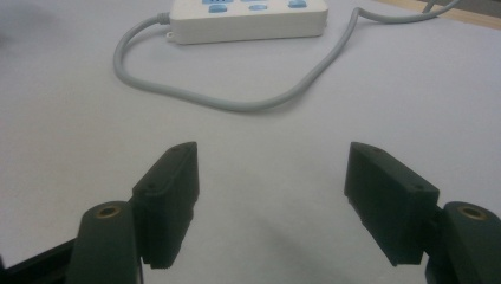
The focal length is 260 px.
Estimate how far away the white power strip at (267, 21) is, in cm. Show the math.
True span ≈ 16.1 cm
Endpoints: (170, 21), (325, 21)
Span in the image = 325 - 170 = 155 px
Distance = focal length × true span / span in the image = 260 × 16.1 / 155 = 27.0 cm
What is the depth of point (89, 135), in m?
0.198
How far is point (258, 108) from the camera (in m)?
0.211
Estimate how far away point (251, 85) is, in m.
0.234
